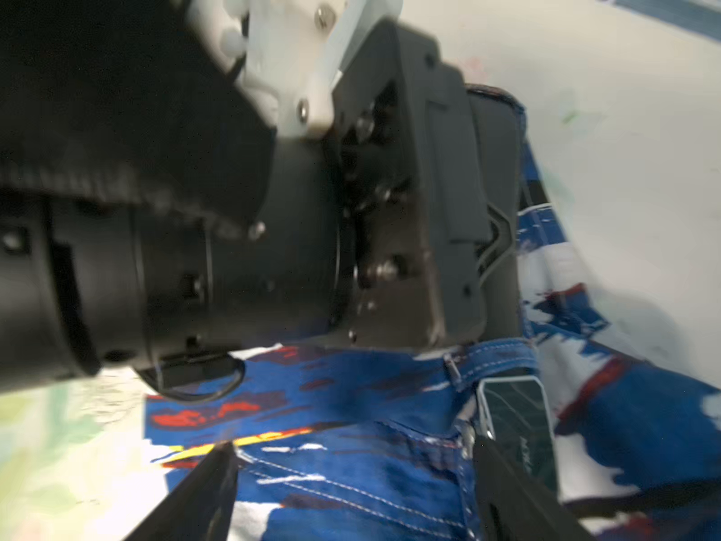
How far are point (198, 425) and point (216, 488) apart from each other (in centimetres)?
9.3

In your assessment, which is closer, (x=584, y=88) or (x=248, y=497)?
(x=248, y=497)

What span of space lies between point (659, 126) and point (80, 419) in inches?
20.61

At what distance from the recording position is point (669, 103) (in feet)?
0.882

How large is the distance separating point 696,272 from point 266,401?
0.309 metres

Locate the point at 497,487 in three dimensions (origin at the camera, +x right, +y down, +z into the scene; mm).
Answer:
(35, 52, 78)

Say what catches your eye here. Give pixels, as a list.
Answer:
- buckle (513,421)

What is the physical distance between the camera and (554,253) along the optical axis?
23.0 cm

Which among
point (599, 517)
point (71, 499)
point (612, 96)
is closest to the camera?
point (599, 517)

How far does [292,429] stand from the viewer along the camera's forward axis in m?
0.151

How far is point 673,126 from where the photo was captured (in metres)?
0.263

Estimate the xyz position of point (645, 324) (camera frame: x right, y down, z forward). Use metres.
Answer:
(0.202, 0.036, 0.226)

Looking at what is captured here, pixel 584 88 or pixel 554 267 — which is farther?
pixel 584 88

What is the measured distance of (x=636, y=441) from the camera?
0.144 metres

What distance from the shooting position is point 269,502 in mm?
144

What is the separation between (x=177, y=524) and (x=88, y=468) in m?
0.256

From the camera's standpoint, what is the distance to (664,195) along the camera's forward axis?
249mm

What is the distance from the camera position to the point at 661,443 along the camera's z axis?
0.459 feet
